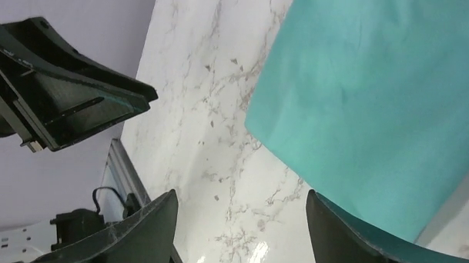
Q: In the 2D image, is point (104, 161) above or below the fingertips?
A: above
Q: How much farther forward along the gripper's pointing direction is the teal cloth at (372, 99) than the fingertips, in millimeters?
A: around 95 mm
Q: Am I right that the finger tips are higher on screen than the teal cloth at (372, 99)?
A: no
